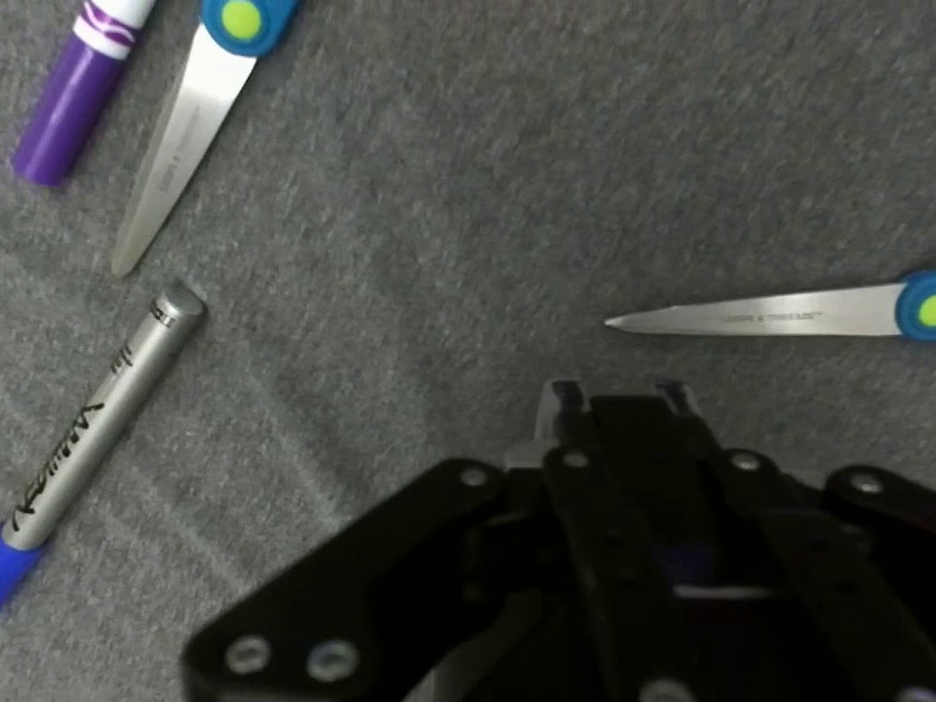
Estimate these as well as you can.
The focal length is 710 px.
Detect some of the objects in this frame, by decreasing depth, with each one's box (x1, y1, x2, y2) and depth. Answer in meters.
- purple marker: [12, 0, 155, 186]; 0.200 m
- blue scissors: [112, 0, 298, 276]; 0.193 m

